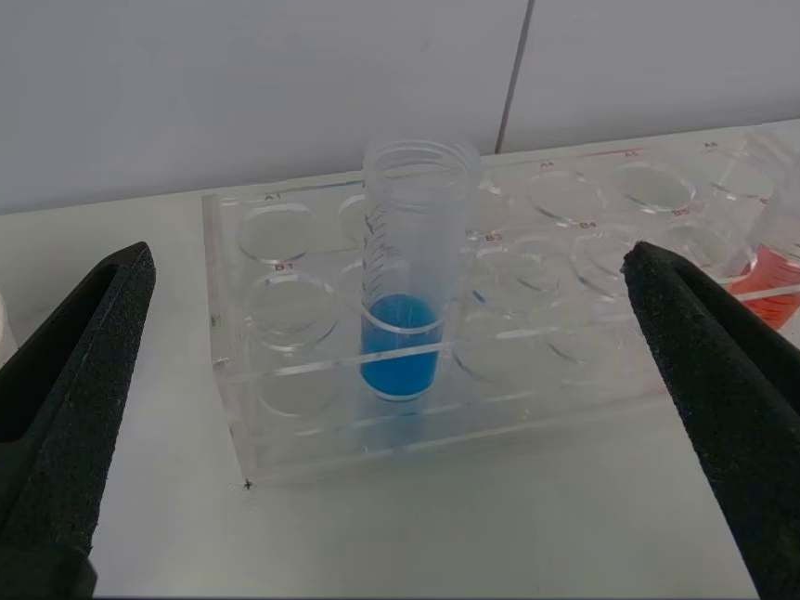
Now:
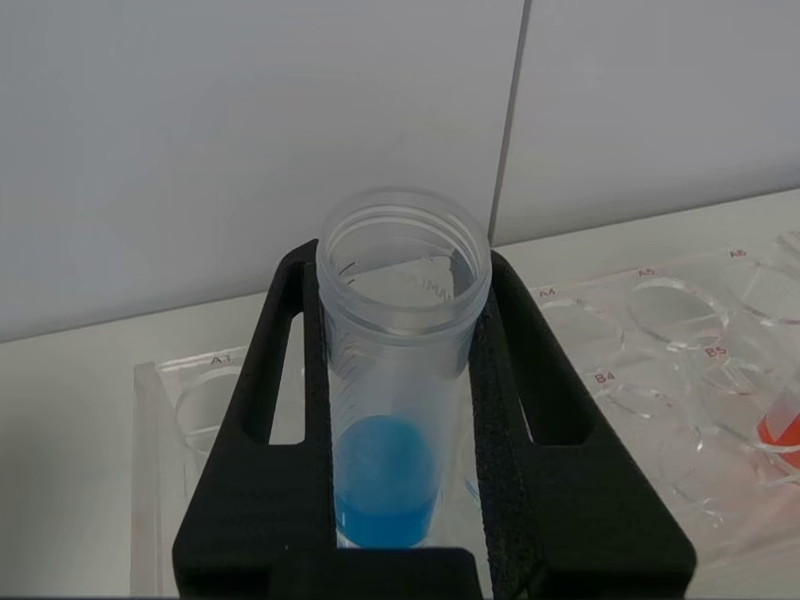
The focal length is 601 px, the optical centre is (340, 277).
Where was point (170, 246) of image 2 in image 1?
[213, 129]
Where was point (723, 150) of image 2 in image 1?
[714, 75]
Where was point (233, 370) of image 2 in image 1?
[280, 207]
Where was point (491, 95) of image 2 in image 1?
[507, 3]
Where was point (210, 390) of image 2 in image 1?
[264, 220]
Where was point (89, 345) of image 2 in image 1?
[137, 217]
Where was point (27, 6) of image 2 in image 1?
out of view
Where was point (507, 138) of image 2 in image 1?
[518, 47]
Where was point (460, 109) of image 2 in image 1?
[479, 15]
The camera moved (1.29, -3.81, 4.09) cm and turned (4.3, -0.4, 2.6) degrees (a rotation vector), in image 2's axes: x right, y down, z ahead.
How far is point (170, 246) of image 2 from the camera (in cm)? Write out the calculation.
In image 1: (213, 129)
Lens distortion: small
Corrected for the turn = (213, 129) rotated by (-4.3, 0.4, -2.6) degrees = (214, 182)
Parallax in y = 182 − 246 = -64 px
Pixels from centre = 182 − 277 = -95 px
Depth = (focal length × move down − pixels from centre × move ahead) / parallax = (601 × (-3.81) − (-95) × 4.09) / (-64) = (-2289.81 − (-388.55)) / (-64) = -1901.26 / (-64) = 29.7 cm
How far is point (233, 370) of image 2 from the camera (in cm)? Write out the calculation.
In image 1: (280, 207)
Lens distortion: small
Corrected for the turn = (280, 207) rotated by (-4.3, 0.4, -2.6) degrees = (282, 255)
Parallax in y = 255 − 370 = -115 px
Pixels from centre = 255 − 277 = -22 px
Depth = (focal length × move down − pixels from centre × move ahead) / parallax = (601 × (-3.81) − (-22) × 4.09) / (-115) = (-2289.81 − (-89.98)) / (-115) = -2199.83 / (-115) = 19.1 cm
